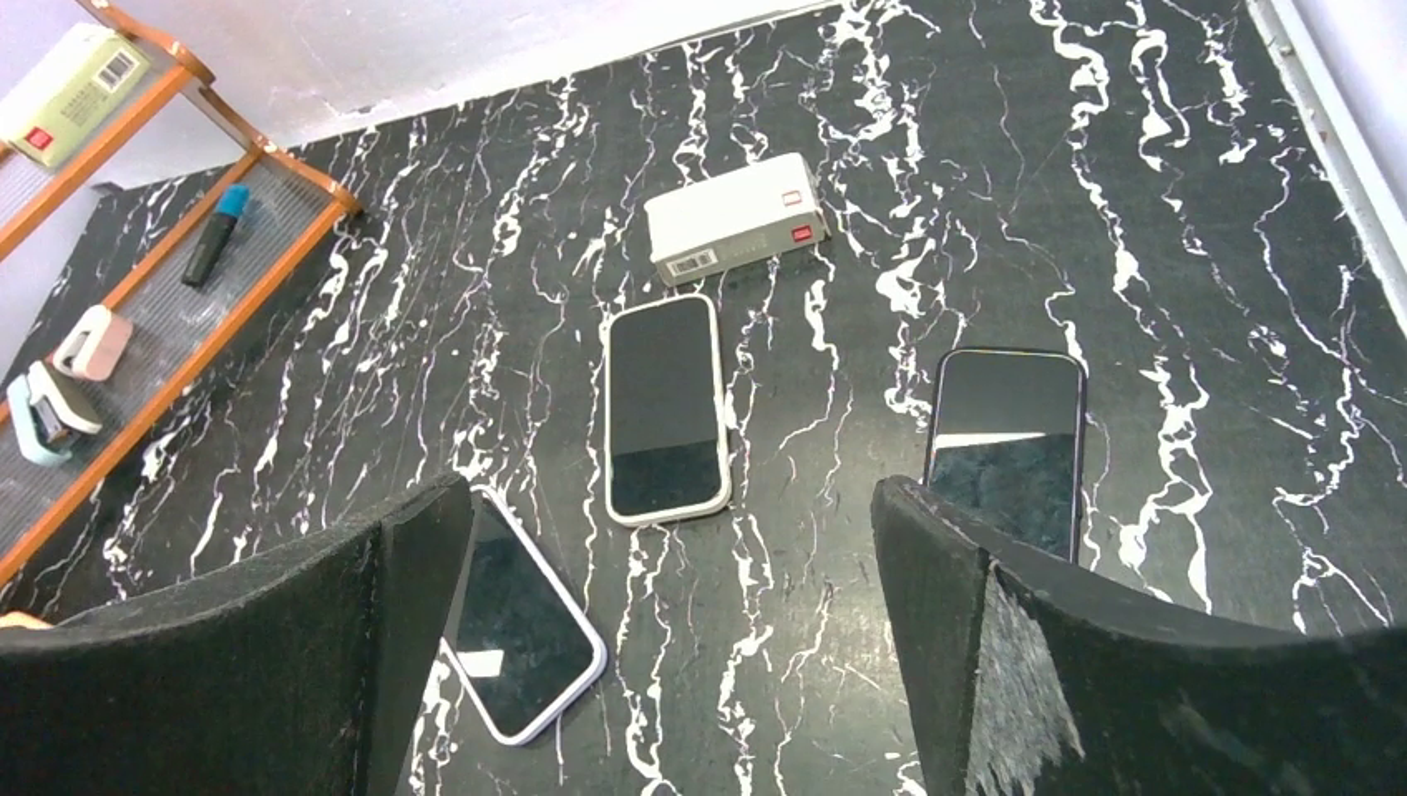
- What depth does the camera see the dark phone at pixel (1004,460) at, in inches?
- 14.6 in
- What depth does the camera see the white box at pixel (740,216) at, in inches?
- 18.4 in
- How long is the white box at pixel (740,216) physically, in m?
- 0.111 m
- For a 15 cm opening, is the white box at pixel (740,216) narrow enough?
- yes
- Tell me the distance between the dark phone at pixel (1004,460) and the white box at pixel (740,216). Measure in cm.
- 22.2 cm
